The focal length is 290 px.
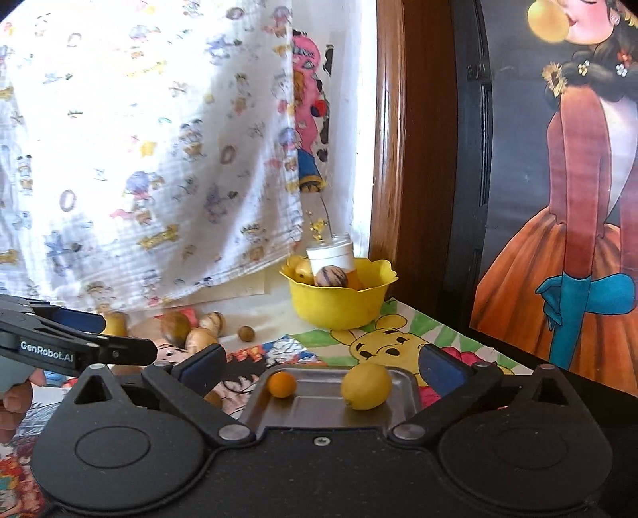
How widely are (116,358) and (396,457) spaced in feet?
0.568

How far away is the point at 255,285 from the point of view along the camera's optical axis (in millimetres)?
611

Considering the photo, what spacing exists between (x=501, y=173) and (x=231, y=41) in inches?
25.00

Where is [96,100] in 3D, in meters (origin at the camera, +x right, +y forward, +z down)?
(-0.360, 0.309, -0.278)

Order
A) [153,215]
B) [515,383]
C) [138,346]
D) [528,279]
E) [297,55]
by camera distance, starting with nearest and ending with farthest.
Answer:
[515,383], [138,346], [153,215], [297,55], [528,279]

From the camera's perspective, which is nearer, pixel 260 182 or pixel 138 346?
pixel 138 346

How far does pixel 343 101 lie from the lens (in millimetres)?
601

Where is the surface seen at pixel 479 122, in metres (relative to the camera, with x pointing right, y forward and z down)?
(0.390, 0.595, -0.376)

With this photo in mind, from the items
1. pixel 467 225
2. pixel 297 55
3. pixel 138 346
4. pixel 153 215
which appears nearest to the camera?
pixel 138 346

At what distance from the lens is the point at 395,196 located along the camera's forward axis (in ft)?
1.923

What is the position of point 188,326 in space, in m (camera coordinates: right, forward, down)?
(-0.224, 0.458, 0.087)

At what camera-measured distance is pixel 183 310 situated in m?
0.529

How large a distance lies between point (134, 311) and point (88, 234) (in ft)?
0.568

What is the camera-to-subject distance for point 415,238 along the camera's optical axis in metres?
0.647

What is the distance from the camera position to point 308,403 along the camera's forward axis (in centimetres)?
34.6

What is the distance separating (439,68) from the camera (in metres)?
0.558

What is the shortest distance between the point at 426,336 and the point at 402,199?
278 millimetres

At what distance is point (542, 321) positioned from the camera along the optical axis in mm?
551

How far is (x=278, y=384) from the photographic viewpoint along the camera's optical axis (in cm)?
34.9

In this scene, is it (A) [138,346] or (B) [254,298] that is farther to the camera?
(B) [254,298]

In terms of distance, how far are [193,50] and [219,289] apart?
457mm

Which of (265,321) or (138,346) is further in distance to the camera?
(265,321)

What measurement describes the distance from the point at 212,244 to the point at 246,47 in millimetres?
377
